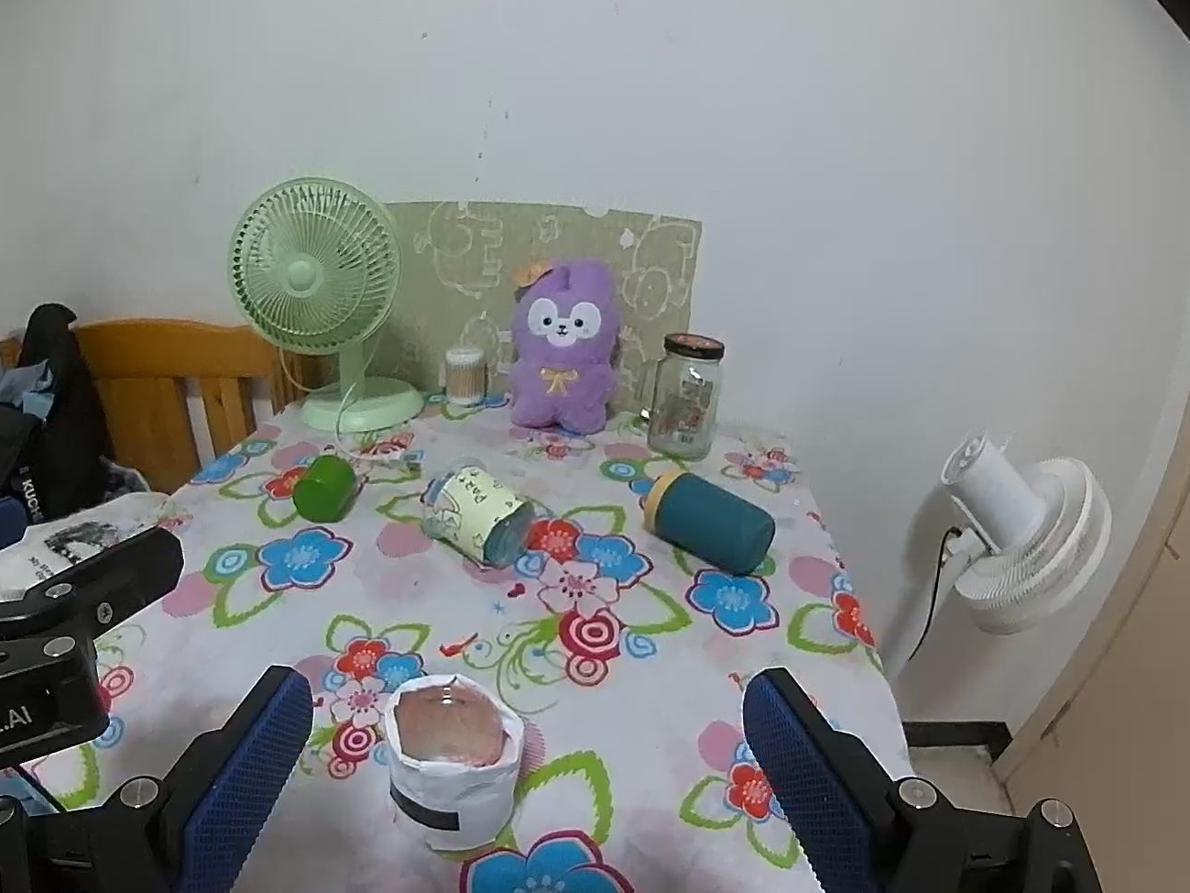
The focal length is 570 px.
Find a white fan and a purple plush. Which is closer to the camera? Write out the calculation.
White fan: at (1011, 556), depth: about 55.7 cm
Purple plush: at (563, 324), depth: about 67.5 cm
Depths: 55.7 < 67.5
Closer to the camera: white fan
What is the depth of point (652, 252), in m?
0.682
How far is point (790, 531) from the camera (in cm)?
53.8
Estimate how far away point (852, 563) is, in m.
0.844
